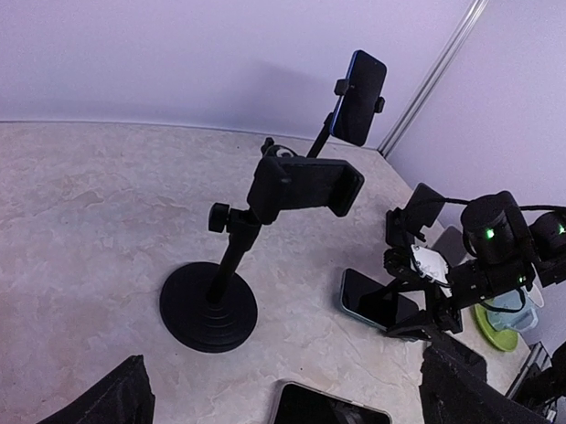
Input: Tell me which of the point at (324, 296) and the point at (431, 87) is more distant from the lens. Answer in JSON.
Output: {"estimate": "point at (431, 87)"}
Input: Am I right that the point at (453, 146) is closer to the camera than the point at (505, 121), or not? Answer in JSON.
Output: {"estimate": false}
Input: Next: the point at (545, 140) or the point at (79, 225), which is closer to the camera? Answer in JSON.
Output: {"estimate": "point at (79, 225)"}
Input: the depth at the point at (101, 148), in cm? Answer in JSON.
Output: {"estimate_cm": 45.5}
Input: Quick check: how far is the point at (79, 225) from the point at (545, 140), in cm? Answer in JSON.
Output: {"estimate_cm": 93.8}
